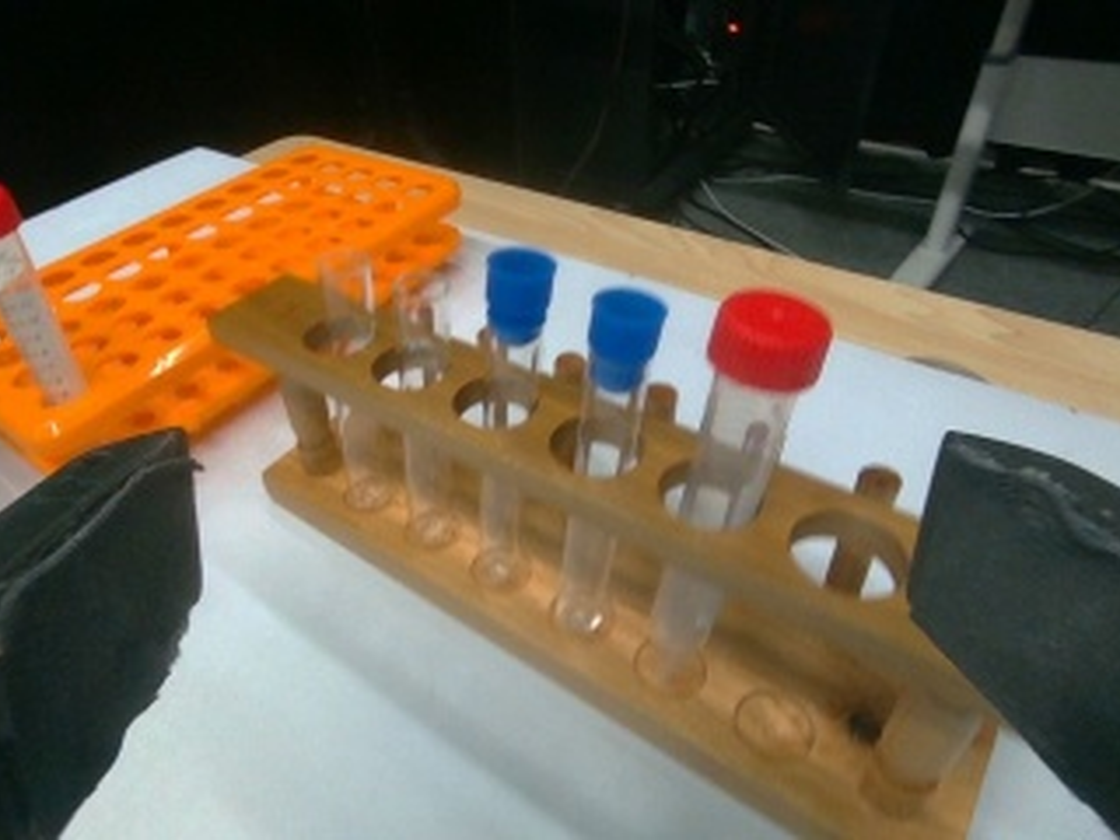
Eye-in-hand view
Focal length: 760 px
Which way, rightward or leftward in the camera's view, must the red cap at pixel [771, 330] be slid to knock into the blue cap at pixel [519, 267]?
leftward
Moving the blue cap at pixel [519, 267] only sideways to close the gap with the red cap at pixel [771, 330], does it go right or left?
right
